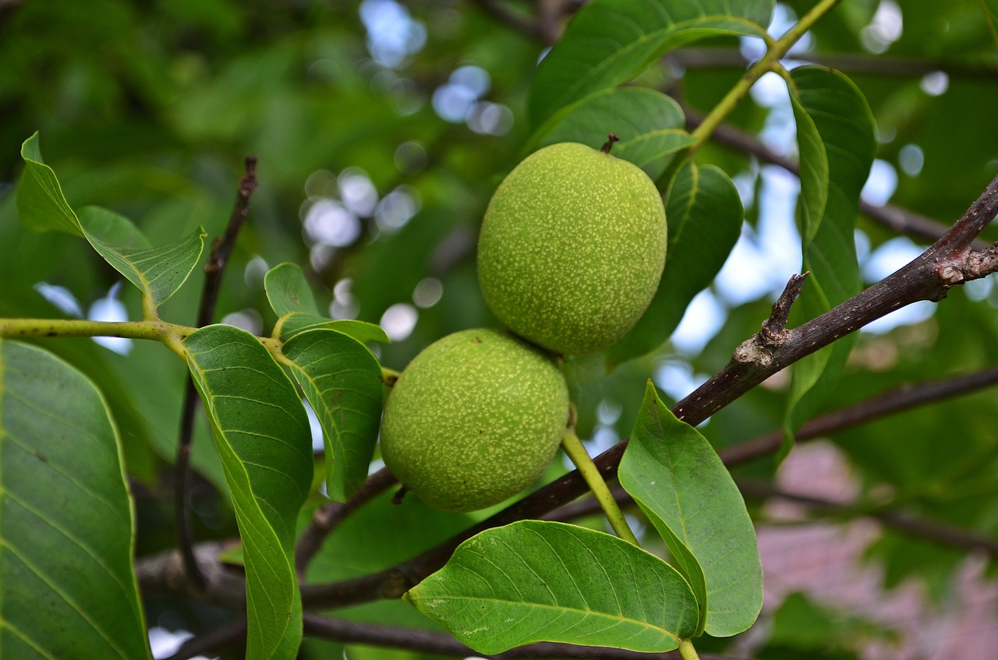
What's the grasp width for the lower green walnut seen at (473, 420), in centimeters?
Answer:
Just about 4.1 cm.
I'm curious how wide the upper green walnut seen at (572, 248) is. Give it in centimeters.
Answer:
Close to 4.6 cm.
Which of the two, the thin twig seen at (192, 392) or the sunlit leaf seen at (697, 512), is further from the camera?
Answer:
The thin twig is the farther one.
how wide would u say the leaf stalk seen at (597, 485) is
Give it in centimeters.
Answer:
The leaf stalk seen at (597, 485): about 0.4 cm.
